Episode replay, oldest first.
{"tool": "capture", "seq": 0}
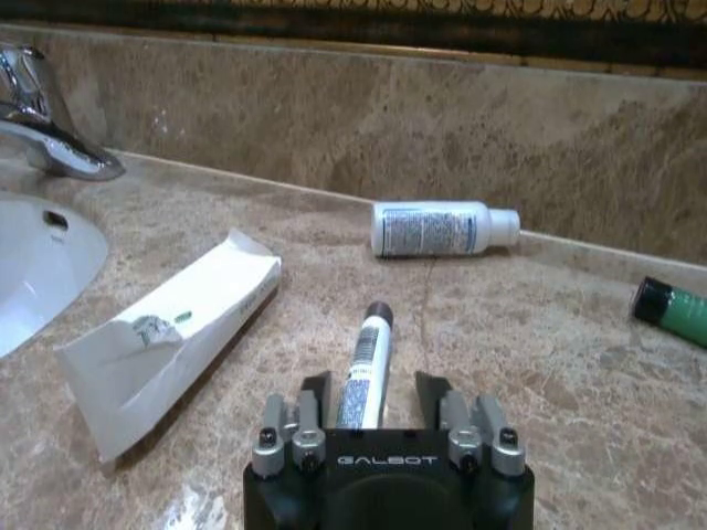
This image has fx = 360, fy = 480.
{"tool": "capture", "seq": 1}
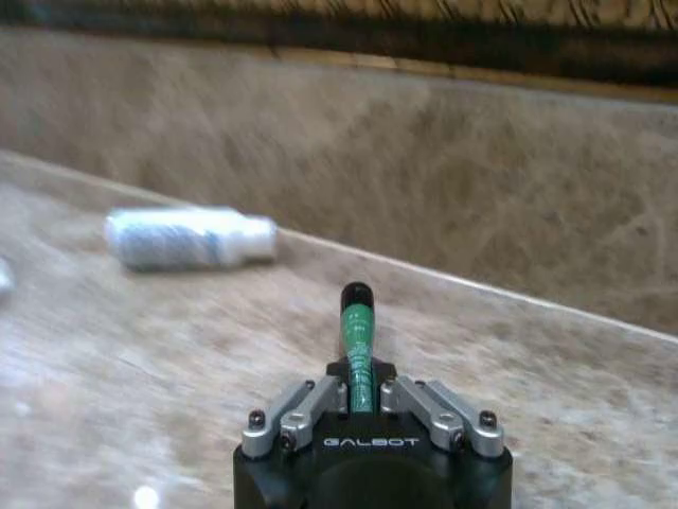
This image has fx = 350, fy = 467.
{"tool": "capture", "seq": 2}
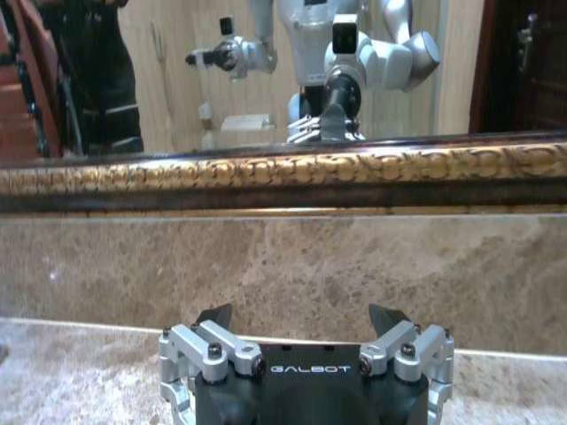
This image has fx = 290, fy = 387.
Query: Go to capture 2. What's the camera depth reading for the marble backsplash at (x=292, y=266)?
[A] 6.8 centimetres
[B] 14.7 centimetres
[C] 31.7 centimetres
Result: [C] 31.7 centimetres
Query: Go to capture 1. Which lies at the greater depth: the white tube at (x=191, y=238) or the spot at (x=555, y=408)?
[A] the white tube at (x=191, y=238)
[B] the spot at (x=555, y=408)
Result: [A] the white tube at (x=191, y=238)
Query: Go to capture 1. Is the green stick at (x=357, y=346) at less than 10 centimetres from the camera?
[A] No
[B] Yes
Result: [A] No
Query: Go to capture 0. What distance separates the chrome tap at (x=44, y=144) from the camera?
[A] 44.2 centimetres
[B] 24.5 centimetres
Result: [A] 44.2 centimetres
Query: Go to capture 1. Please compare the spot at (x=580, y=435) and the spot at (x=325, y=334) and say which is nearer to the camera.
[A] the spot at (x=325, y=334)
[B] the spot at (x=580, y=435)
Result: [B] the spot at (x=580, y=435)
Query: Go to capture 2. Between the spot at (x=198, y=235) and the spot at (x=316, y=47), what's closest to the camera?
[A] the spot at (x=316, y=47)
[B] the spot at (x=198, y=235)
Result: [B] the spot at (x=198, y=235)
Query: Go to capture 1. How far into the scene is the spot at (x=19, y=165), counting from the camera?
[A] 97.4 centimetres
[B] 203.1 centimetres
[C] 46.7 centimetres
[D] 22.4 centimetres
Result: [C] 46.7 centimetres
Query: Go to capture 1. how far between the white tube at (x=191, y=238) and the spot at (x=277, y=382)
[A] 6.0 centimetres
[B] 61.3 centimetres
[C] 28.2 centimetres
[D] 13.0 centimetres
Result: [D] 13.0 centimetres
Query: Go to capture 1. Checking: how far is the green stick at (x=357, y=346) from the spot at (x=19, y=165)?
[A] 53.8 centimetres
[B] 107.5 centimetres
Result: [A] 53.8 centimetres
